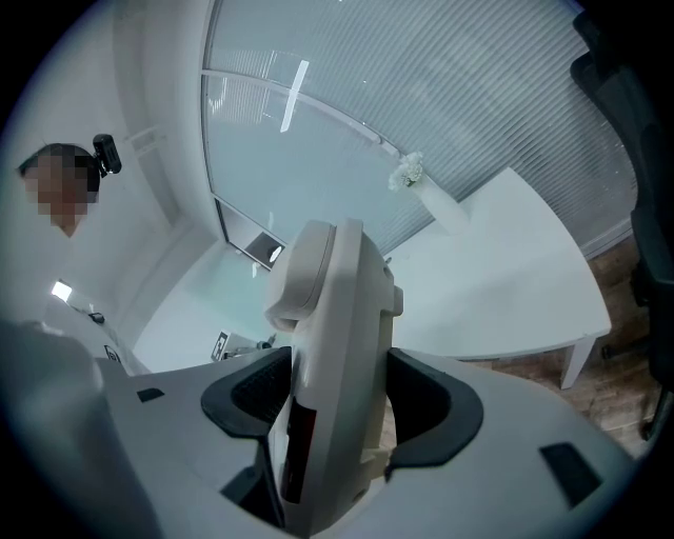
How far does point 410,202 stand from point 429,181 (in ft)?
0.942

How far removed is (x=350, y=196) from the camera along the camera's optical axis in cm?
75.0

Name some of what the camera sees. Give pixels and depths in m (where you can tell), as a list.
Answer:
- desk [504,273]
- telephone [337,338]: 0.073 m

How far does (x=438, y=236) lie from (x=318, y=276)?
1.957 ft

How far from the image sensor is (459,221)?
40.4 cm

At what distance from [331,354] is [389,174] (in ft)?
2.361

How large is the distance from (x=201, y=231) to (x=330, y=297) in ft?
8.511

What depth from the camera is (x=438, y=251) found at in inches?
18.96

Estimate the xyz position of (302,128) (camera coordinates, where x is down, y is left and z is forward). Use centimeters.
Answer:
(-62.5, 15.4, 57.1)

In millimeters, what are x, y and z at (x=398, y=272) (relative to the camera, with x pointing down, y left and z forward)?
(18, -263, 655)

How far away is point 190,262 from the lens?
159.2 centimetres

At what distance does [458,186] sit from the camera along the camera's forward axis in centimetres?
49.3

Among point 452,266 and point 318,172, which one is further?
point 318,172

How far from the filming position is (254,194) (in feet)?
3.260

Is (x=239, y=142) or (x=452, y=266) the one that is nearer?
(x=452, y=266)

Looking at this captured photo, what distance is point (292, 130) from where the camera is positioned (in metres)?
0.588

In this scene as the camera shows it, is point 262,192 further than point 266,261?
No

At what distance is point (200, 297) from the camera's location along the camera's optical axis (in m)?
1.512
